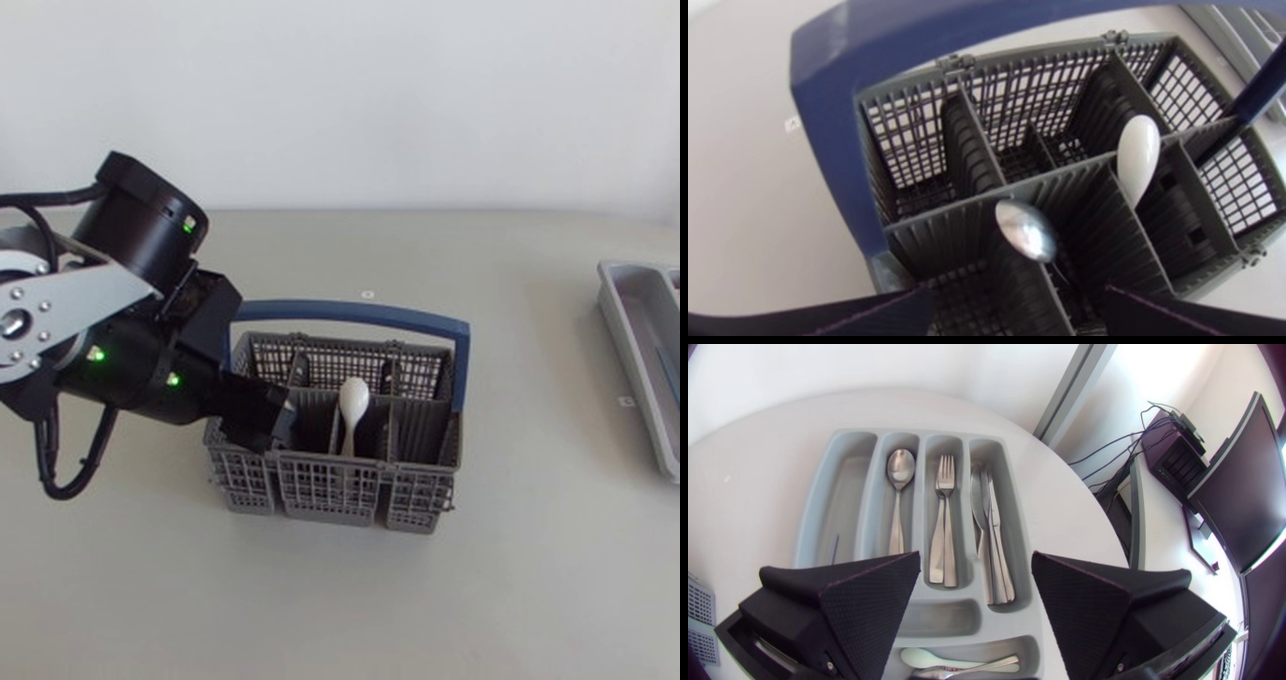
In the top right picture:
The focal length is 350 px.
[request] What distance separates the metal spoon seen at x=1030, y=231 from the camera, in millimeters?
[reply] 139 mm
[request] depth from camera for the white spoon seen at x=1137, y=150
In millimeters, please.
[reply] 152 mm
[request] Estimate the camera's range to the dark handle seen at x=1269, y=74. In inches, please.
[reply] 5.6 in
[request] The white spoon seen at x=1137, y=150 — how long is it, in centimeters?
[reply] 4.2 cm
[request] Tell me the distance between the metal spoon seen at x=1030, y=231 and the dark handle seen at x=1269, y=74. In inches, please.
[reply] 6.1 in
